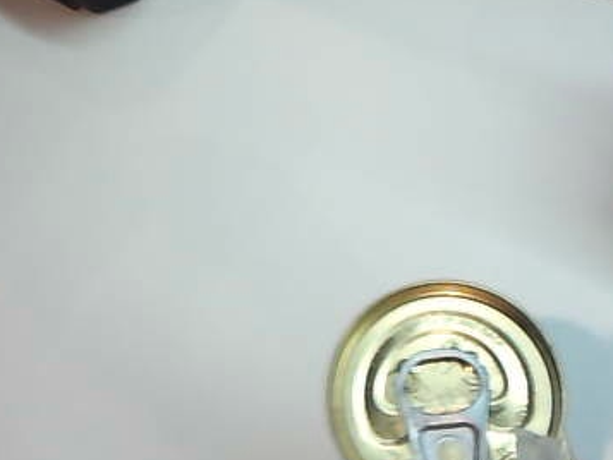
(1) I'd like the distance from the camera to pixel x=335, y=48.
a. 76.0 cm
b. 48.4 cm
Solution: b
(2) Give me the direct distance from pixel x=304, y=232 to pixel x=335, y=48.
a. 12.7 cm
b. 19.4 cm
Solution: a
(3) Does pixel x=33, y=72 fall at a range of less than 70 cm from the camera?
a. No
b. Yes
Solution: b
